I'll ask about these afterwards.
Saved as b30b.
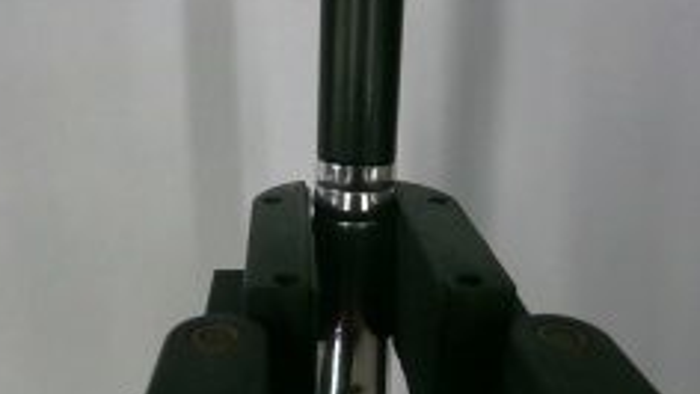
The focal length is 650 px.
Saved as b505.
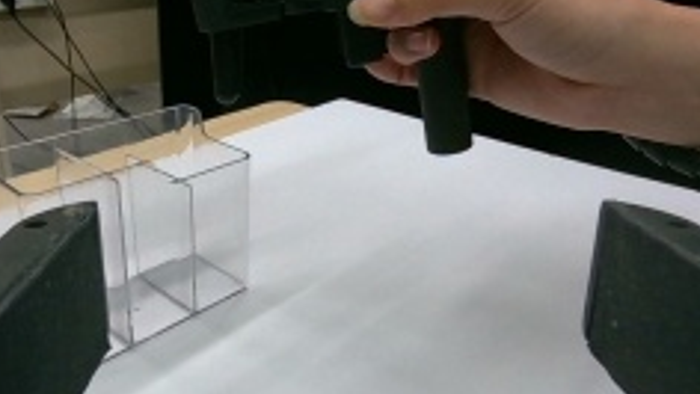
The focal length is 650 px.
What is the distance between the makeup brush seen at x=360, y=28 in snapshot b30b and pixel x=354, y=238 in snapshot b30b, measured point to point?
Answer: ~28mm
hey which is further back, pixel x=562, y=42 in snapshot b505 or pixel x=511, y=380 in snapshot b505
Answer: pixel x=511, y=380 in snapshot b505
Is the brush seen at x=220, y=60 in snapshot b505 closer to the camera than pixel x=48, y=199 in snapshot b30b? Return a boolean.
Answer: false
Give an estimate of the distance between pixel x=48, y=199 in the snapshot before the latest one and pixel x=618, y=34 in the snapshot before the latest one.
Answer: ~162mm
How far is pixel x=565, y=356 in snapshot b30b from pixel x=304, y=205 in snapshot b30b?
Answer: ~41mm
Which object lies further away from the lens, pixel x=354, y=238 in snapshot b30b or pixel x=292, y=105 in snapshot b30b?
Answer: pixel x=292, y=105 in snapshot b30b
